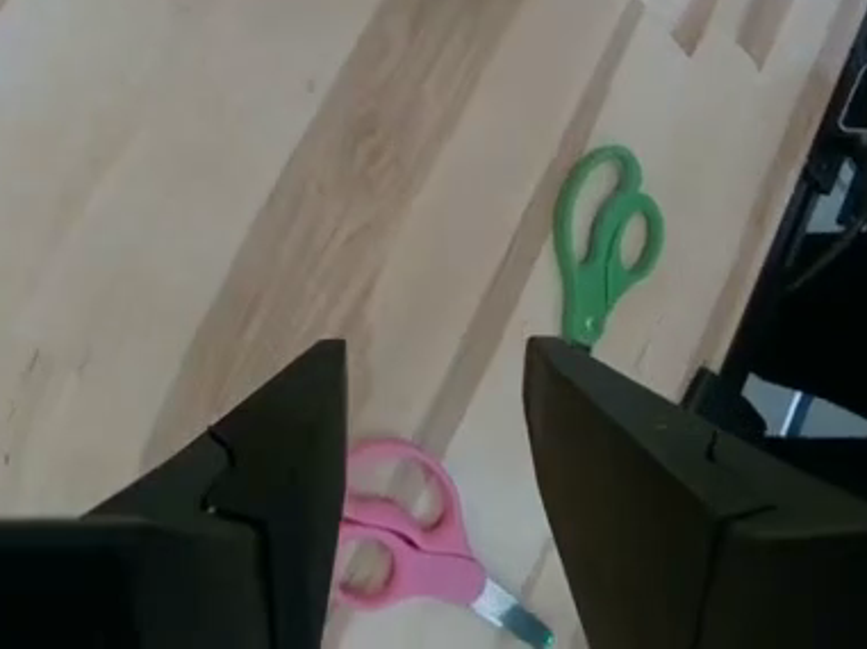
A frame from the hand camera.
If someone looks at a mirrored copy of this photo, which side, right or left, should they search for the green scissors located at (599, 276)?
left
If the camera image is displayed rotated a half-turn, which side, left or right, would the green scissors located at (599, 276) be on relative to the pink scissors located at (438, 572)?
left
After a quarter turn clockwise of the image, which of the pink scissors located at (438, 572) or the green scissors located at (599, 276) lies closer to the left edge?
the pink scissors
